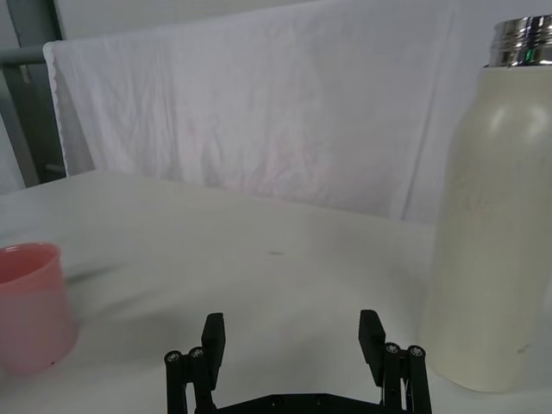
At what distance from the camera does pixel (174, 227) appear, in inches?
19.8 in
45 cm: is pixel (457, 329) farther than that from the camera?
no
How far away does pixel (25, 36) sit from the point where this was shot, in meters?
1.021 m
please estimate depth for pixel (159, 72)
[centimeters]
71.4 cm
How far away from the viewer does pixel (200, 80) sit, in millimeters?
667 mm
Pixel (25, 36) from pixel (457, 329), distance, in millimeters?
1340 mm
